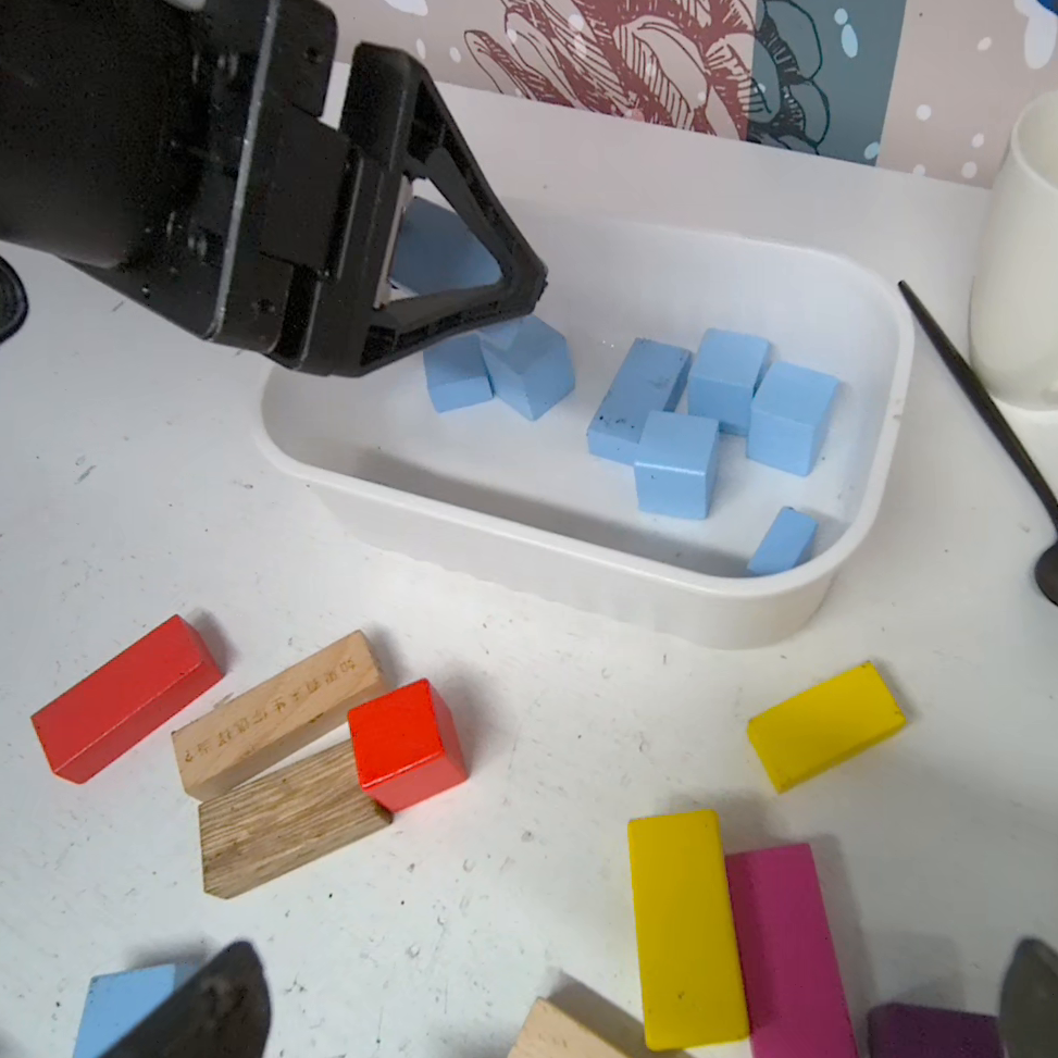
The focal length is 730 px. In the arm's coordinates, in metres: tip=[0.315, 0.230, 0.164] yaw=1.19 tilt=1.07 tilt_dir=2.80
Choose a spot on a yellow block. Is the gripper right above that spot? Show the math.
Yellow block: pixel (694, 1009)
Going straight down, the gripper lands at: (665, 1045)
Error right in the image ≈ 0.008 m
Error up in the image ≈ 0.007 m
Image right, in the arm's axes = (cos(yaw), sin(yaw)) = (cos(1.19), sin(1.19)) = (0.372, 0.928)
Image up, in the arm's axes = (-sin(yaw), cos(yaw)) = (-0.928, 0.372)
Move = error right × image right + error up × image up = 0.008 × (0.372, 0.928) + 0.007 × (-0.928, 0.372) = (-0.004, 0.010) m
New position = tip + move = (0.315, 0.230) + (-0.004, 0.010) = (0.311, 0.240) m
Distance to move = √((-0.004)² + 0.010²) = 0.011 m
Lined up (within 0.02 m)? 0.011 < 0.02, so yes
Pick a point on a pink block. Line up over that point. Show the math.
Pink block: pixel (804, 1045)
Going straight down, the gripper lands at: (665, 1045)
Error right in the image ≈ 0.038 m
Error up in the image ≈ 0.001 m
Image right, in the arm's axes = (cos(yaw), sin(yaw)) = (cos(1.19), sin(1.19)) = (0.372, 0.928)
Image up, in the arm's axes = (-sin(yaw), cos(yaw)) = (-0.928, 0.372)
Move = error right × image right + error up × image up = 0.038 × (0.372, 0.928) + 0.001 × (-0.928, 0.372) = (0.013, 0.036) m
New position = tip + move = (0.315, 0.230) + (0.013, 0.036) = (0.328, 0.266) m
Distance to move = √(0.013² + 0.036²) = 0.038 m
Lined up to begin with (within 0.02 m)? 0.038 ≥ 0.02, so no
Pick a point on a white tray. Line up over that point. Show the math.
White tray: pixel (666, 284)
Going straight down, the gripper lands at: (665, 1045)
Error right in the image ≈ 0.004 m
Error up in the image ≈ 0.281 m
Image right, in the arm's axes = (cos(yaw), sin(yaw)) = (cos(1.19), sin(1.19)) = (0.372, 0.928)
Image up, in the arm's axes = (-sin(yaw), cos(yaw)) = (-0.928, 0.372)
Move = error right × image right + error up × image up = 0.004 × (0.372, 0.928) + 0.281 × (-0.928, 0.372) = (-0.259, 0.108) m
New position = tip + move = (0.315, 0.230) + (-0.259, 0.108) = (0.056, 0.338) m
Distance to move = √((-0.259)² + 0.108²) = 0.281 m
Lined up to begin with (within 0.02 m)? 0.281 ≥ 0.02, so no
